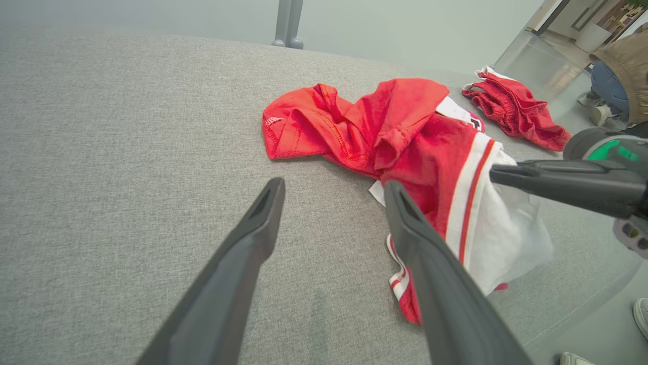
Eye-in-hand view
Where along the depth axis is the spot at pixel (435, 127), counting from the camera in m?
The spot at pixel (435, 127) sits about 0.198 m away.
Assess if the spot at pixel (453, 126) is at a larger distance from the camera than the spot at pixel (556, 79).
No.
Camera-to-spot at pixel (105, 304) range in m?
Depth: 0.145 m.
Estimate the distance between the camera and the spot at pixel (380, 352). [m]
Approximately 0.181 m.
